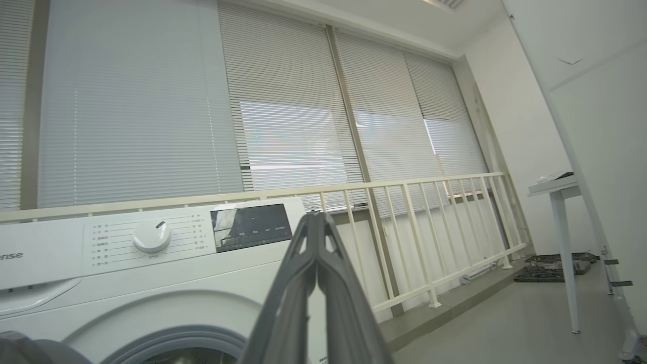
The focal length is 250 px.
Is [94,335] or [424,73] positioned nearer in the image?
[94,335]

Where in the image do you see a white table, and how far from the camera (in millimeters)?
(556,187), 974 millimeters

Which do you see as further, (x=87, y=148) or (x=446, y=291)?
(x=446, y=291)

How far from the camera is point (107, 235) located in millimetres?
382

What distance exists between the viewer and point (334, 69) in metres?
1.897

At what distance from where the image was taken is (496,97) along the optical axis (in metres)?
2.380

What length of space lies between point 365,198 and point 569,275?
41.97 inches

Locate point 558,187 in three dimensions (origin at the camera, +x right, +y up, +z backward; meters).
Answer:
(0.948, -0.042, -0.969)

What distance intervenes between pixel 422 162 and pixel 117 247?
1.990m

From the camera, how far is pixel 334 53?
6.364ft

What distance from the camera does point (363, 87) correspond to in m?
1.973

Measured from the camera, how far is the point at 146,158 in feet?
3.871

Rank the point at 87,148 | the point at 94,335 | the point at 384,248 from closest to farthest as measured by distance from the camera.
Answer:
the point at 94,335 < the point at 87,148 < the point at 384,248

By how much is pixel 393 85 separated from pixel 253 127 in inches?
51.64

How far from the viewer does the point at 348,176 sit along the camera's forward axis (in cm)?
165.7

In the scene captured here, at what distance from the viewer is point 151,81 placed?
129.2 cm

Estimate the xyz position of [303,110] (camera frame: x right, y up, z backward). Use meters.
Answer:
(-0.123, 0.434, -1.657)

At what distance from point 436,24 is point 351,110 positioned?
138.1 cm
